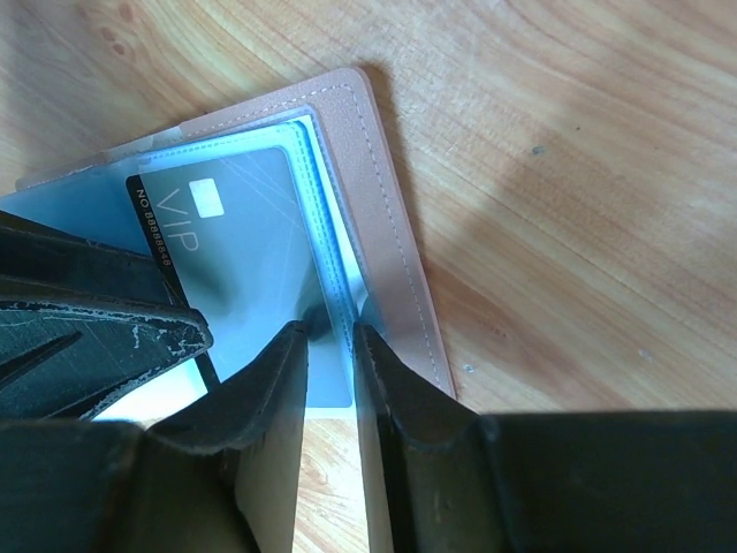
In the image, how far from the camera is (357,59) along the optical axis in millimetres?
121

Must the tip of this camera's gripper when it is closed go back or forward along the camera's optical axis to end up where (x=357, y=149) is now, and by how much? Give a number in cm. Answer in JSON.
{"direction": "back", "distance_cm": 2.1}

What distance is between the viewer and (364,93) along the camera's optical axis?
121mm

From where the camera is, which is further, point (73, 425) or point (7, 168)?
point (7, 168)

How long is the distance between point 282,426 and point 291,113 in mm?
81

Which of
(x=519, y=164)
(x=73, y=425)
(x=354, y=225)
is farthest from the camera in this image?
(x=354, y=225)

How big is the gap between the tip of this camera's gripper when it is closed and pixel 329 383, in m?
0.020

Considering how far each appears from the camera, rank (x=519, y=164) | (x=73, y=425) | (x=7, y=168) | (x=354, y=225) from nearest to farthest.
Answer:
(x=73, y=425)
(x=519, y=164)
(x=354, y=225)
(x=7, y=168)

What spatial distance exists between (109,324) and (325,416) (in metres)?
0.075

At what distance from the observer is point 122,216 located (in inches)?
6.20

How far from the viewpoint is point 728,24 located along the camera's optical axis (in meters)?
0.093

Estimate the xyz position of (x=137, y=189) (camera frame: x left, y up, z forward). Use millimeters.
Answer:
(71, 27, 146)

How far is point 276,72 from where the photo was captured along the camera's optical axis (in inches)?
5.10

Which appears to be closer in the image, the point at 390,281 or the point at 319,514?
the point at 390,281

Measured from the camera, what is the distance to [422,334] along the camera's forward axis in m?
0.146

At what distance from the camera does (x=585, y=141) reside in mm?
110

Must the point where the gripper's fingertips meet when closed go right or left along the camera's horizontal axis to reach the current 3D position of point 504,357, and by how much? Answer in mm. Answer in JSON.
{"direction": "right", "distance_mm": 54}

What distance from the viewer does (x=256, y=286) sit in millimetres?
151

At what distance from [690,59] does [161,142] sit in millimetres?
139

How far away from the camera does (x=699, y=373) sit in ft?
0.400

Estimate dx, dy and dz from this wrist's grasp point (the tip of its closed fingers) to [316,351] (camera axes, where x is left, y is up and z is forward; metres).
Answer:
(0.000, -0.006, 0.005)

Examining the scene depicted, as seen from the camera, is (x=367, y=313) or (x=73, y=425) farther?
(x=367, y=313)

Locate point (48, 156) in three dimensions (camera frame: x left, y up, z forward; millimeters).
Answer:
(122, 46, 179)

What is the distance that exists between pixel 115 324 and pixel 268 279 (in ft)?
0.146

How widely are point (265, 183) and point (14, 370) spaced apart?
0.082m

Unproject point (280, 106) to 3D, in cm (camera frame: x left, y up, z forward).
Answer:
(2.4, 4.6, 13.1)

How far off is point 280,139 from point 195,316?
59mm
